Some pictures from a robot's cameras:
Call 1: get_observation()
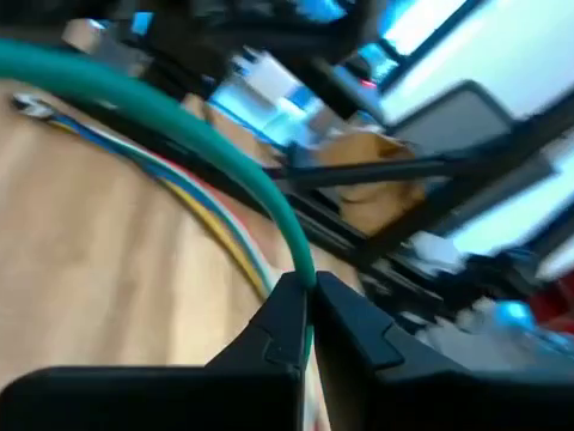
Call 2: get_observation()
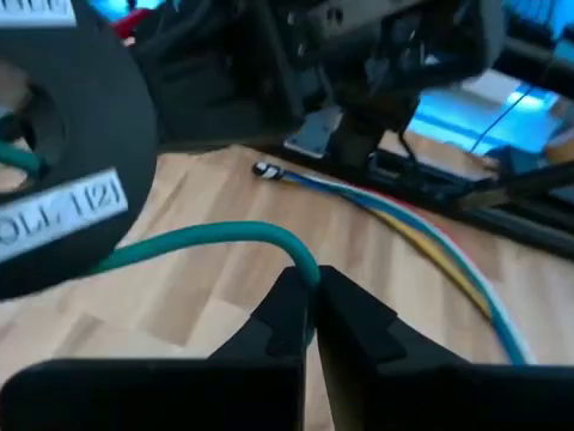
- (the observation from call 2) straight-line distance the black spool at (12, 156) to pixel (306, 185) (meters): 0.409
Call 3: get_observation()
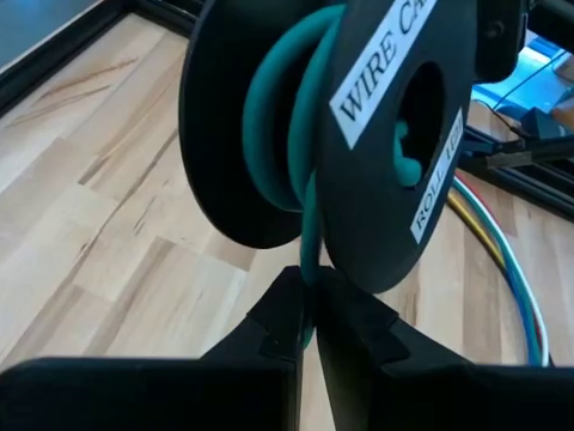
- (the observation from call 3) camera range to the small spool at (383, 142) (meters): 0.072
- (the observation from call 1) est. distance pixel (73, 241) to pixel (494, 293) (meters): 0.662
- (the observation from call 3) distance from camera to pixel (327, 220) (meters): 0.066
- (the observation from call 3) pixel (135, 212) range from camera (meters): 0.344
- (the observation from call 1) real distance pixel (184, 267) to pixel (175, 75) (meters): 0.185
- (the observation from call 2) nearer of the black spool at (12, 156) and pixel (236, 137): black spool at (12, 156)
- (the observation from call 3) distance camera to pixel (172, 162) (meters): 0.388
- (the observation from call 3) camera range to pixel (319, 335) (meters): 0.093
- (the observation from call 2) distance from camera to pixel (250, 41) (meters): 0.125
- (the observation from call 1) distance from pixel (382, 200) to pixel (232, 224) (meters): 0.923
